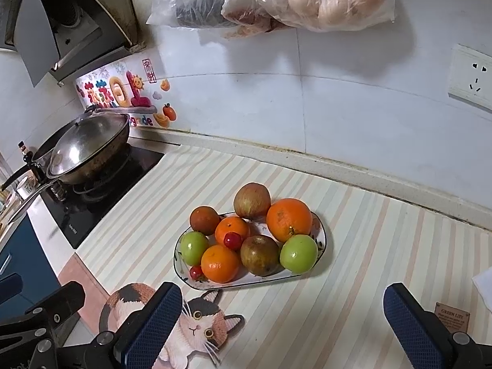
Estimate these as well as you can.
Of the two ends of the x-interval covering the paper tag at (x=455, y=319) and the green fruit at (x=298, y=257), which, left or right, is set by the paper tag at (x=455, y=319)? right
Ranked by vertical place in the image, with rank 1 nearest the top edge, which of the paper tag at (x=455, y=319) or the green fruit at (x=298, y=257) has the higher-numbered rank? the paper tag
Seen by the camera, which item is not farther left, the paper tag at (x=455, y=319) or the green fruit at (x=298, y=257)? the paper tag
